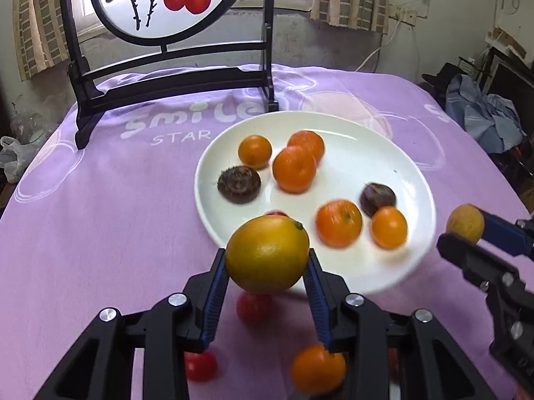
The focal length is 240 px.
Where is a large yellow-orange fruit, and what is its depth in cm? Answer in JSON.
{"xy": [267, 253], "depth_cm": 9.4}
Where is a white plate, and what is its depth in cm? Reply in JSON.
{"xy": [402, 159], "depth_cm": 26.3}
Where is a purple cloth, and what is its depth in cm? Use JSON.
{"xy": [95, 213], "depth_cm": 22.1}
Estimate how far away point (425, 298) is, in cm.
17.4
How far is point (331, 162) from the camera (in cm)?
28.3
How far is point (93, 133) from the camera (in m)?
0.339
